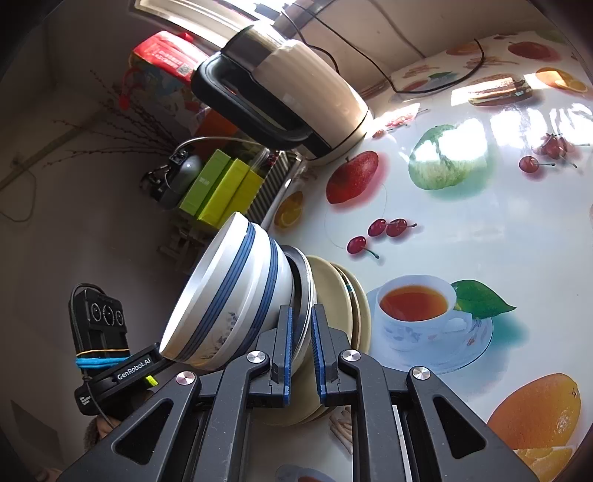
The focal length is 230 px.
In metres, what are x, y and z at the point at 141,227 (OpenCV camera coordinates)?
(-0.695, -0.113, 0.847)

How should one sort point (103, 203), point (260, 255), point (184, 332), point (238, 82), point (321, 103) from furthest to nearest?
point (103, 203) > point (321, 103) > point (238, 82) > point (260, 255) > point (184, 332)

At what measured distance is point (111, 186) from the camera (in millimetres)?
745

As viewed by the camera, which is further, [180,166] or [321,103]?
[180,166]

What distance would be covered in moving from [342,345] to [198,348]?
7.2cm

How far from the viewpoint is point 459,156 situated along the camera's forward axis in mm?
148

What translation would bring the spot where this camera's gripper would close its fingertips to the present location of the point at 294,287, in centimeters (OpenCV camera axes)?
(-0.2, -1.4, 1.1)

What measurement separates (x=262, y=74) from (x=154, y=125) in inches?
26.63

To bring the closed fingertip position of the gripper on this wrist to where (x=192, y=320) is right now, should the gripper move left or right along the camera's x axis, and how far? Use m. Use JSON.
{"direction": "left", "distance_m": 0.051}

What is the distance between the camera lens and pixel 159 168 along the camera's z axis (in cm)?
45.2

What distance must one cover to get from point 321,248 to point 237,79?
0.792ft

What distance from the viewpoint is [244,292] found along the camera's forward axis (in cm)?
11.0

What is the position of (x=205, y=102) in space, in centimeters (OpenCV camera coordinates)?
(-10.4, -17.2, 20.6)

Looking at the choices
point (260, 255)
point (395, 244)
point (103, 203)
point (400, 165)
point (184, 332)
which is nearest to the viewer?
point (184, 332)

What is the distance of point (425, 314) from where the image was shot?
12.5 cm

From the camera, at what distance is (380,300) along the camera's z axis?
0.158 metres

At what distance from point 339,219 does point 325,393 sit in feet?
0.653

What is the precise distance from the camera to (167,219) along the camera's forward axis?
0.897 meters

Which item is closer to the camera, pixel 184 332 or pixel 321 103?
pixel 184 332

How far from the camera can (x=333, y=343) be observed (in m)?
0.089

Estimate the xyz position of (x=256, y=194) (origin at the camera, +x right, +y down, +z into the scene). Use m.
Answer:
(-0.075, -0.108, 0.415)

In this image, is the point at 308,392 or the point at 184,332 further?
the point at 308,392

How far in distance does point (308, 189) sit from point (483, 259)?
0.865 ft

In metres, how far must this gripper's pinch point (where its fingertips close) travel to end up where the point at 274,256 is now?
0.037

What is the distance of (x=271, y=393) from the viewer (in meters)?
0.065

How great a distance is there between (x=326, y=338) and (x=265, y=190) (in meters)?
0.376

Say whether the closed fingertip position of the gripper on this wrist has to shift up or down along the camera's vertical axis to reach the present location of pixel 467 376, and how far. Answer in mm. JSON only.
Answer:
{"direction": "down", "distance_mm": 32}
